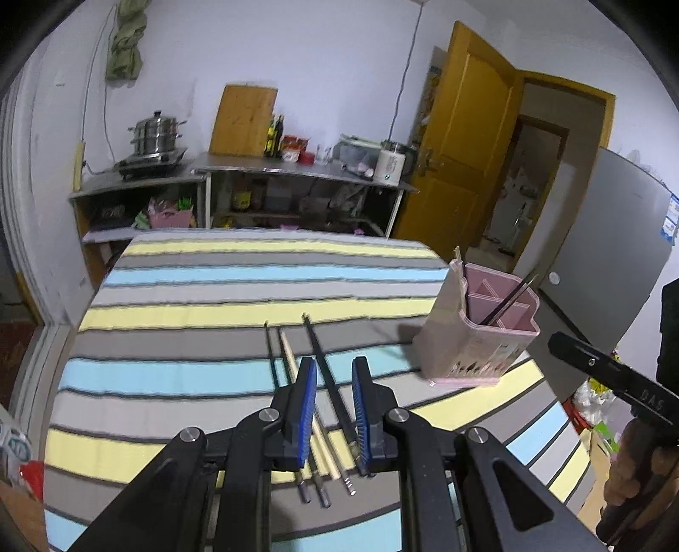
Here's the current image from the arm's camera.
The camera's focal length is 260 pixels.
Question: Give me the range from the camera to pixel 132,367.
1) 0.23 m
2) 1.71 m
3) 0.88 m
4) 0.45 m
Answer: 1)

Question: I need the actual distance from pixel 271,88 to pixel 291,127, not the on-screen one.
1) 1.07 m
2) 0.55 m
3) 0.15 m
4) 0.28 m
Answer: 4)

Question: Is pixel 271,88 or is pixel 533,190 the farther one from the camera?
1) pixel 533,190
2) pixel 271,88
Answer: 1)

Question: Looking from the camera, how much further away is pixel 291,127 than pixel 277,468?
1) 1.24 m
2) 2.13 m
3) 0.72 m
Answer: 1)

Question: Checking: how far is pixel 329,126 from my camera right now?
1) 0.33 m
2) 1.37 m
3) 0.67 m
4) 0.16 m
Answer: 2)

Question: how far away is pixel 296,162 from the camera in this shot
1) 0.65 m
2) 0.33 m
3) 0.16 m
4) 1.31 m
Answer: 4)

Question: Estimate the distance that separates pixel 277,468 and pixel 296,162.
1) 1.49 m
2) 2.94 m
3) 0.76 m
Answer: 1)

